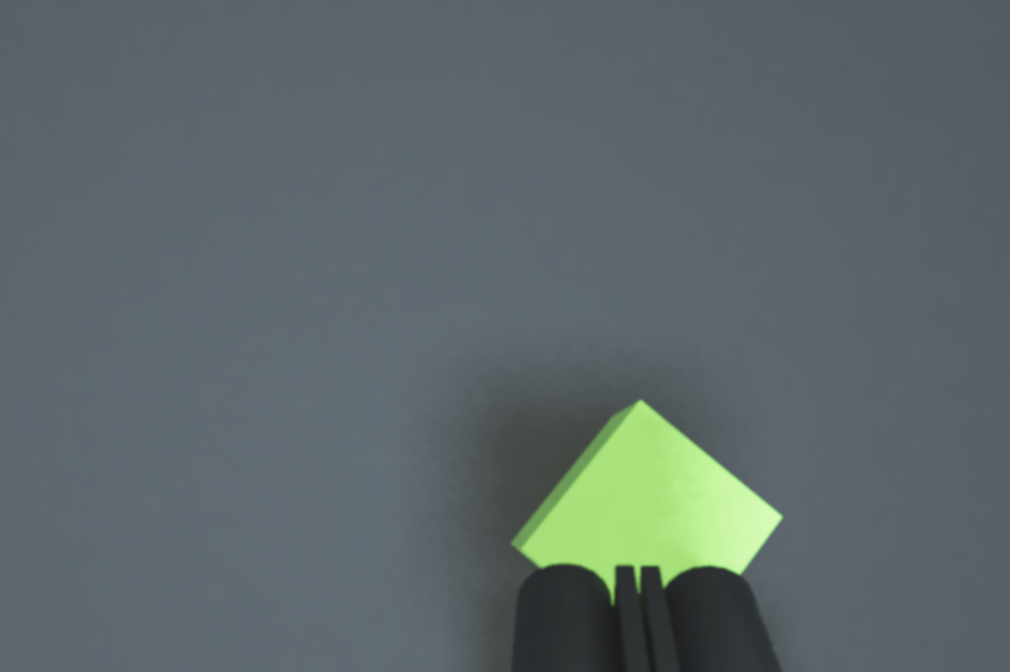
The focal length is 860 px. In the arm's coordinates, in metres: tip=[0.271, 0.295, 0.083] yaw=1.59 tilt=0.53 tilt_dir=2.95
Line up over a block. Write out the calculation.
Block: pixel (646, 505)
Spot straight below the gripper: (567, 593)
Error right in the image: about 0.010 m
Error up in the image: about 0.017 m
Image right, in the arm's axes = (cos(yaw), sin(yaw)) = (cos(1.59), sin(1.59)) = (-0.019, 1.000)
Image up, in the arm's axes = (-sin(yaw), cos(yaw)) = (-1.000, -0.019)
Move = error right * image right + error up * image up = 0.010 * (-0.019, 1.000) + 0.017 * (-1.000, -0.019) = (-0.017, 0.010) m
Goal = tip + move = (0.271, 0.295) + (-0.017, 0.010) = (0.254, 0.305) m
Length of the move = sqrt((-0.017)^2 + 0.010^2) = 0.01972 m
Lined up before the move (within 0.02 m)? 0.01972 < 0.02, so yes
